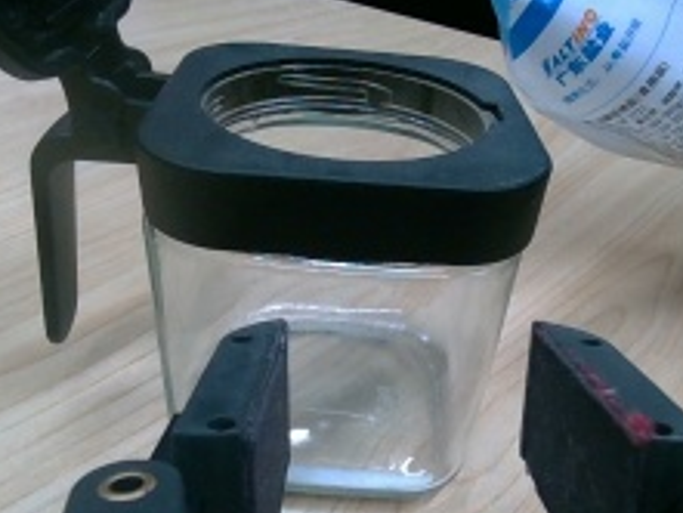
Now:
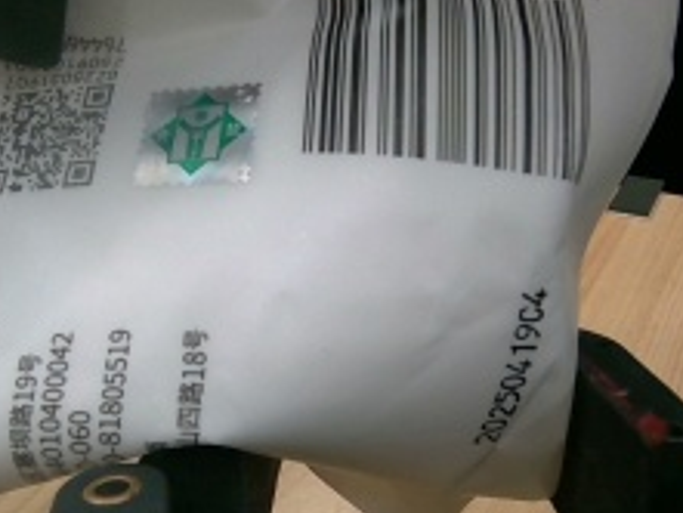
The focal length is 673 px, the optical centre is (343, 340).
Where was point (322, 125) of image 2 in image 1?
moved
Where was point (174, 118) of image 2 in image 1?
moved
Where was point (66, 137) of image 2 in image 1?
moved
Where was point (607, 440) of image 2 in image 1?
on the gripper
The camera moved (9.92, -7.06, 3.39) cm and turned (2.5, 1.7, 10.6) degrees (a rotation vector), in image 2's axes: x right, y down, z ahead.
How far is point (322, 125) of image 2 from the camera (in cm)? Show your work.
Match in image 1: it moved, so can't triangulate
Depth by eye ≈ 6.5 cm
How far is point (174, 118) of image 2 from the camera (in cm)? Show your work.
Match in image 1: it moved, so can't triangulate
Depth by eye ≈ 6.7 cm
